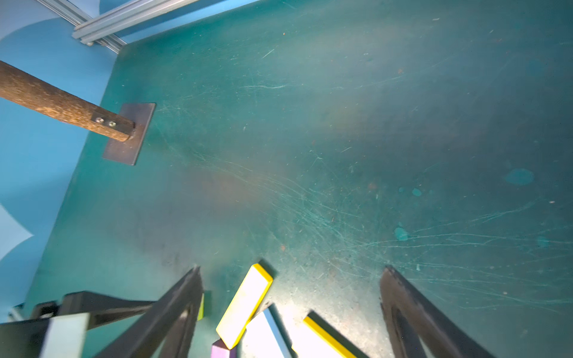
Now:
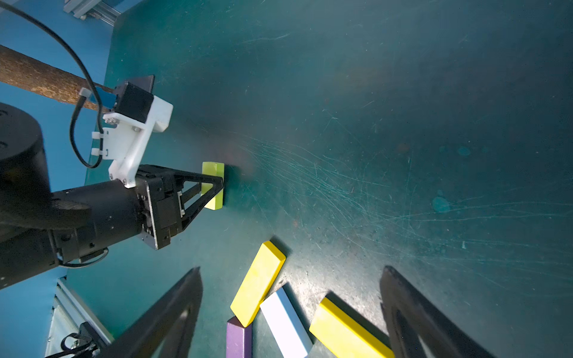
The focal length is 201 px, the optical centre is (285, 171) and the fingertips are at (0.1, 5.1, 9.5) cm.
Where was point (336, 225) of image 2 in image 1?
[318, 249]
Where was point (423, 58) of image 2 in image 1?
[387, 119]
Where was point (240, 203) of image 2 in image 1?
[232, 227]
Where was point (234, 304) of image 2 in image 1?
[220, 326]
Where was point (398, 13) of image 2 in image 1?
[370, 83]
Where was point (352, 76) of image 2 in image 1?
[334, 126]
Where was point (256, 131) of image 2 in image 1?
[251, 163]
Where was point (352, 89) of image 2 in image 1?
[334, 136]
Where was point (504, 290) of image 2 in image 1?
[447, 304]
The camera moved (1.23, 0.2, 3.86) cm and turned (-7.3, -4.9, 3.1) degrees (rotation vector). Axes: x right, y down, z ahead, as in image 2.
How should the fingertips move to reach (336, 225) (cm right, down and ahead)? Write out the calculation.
Match in image 1: (318, 249)
Lens distortion: small
Without the rotation = (318, 249) rotated by (7.3, 4.9, -3.1) degrees = (338, 220)
Shift in y = 220 − 225 = -5 px, too small to triangulate
Estimated depth ≈ 21.2 cm
Right of the camera ≈ 5.4 cm
Down from the camera ≈ 5.2 cm
From the fingertips = (right, down, depth) − fingertips = (5.4, 5.2, 21.2) − (0.1, 5.1, 9.5) = (5.3, 0.1, 11.7) cm
If I closed now, would that point be between the fingertips? no
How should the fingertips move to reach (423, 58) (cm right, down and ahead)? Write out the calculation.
Match in image 1: (387, 119)
Lens distortion: small, but non-square pixels can throw off triangulation
Estimated depth ≈ 19.2 cm
Right of the camera ≈ 13.2 cm
Down from the camera ≈ -10.1 cm
From the fingertips = (right, down, depth) − fingertips = (13.2, -10.1, 19.2) − (0.1, 5.1, 9.5) = (13.1, -15.2, 9.7) cm
If I closed now, would that point be between the fingertips? no
